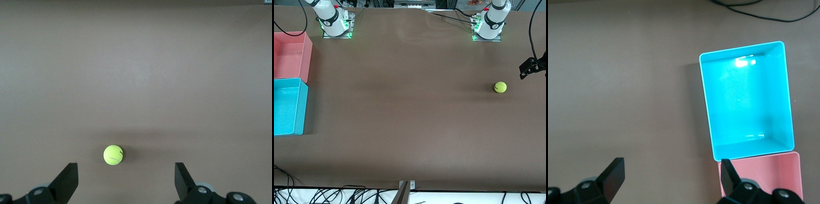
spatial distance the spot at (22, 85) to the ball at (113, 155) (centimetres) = 41.0
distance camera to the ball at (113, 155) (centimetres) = 52.6
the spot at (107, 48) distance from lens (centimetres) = 57.0
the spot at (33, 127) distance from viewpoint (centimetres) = 58.9
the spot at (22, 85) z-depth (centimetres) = 58.4
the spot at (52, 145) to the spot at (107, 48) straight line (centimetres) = 39.9
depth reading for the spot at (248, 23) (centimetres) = 55.3
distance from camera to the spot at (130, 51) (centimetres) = 56.8
